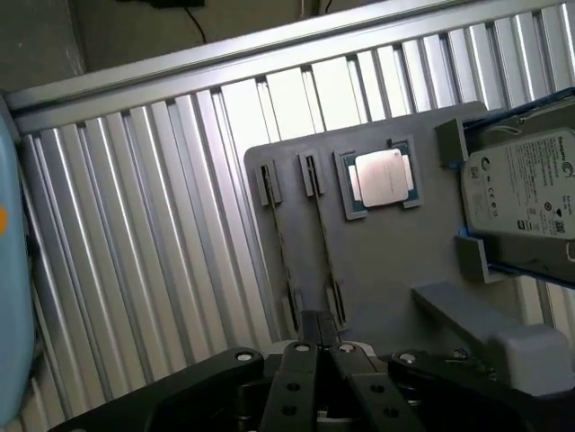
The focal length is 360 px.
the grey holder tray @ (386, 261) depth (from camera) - 11.7 inches.
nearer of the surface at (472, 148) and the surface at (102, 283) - The surface at (472, 148).
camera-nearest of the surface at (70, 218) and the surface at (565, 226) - The surface at (565, 226).
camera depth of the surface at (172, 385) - 3.4 inches.
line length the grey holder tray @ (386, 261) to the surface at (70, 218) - 11.0 inches.
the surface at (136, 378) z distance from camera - 12.4 inches.
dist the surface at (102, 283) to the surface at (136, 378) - 3.6 inches.
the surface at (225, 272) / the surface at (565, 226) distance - 9.5 inches.
